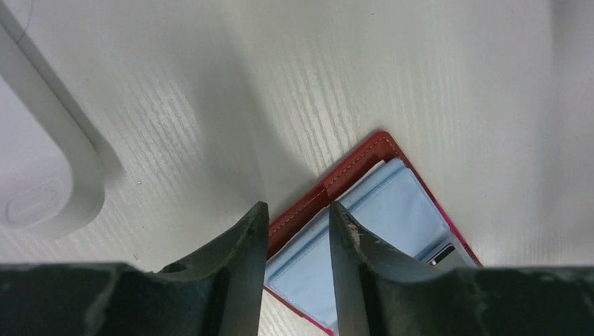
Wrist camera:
In order to align with the wallet, should the arm translate left or right? Reply in plain English. The wallet? right.
Tell me whether the jaws would still fall short of the wallet once pushed 2.8 cm along their axis. Yes or no? no
